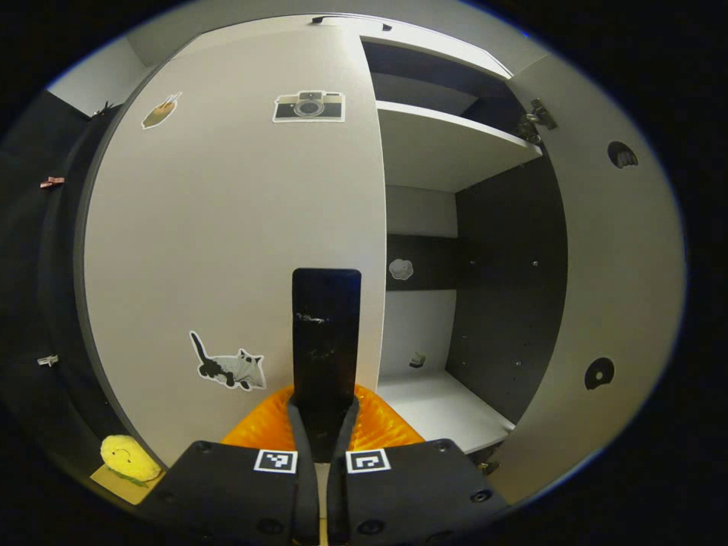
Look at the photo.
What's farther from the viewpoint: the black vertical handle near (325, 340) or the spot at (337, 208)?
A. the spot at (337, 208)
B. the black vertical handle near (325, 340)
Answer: A
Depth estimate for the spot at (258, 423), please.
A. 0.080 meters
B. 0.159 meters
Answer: A
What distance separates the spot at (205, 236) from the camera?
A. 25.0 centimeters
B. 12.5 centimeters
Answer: B
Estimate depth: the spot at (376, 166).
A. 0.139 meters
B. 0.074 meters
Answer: A
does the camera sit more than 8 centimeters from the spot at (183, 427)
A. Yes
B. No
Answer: A
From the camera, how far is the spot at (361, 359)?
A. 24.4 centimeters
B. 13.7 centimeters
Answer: B
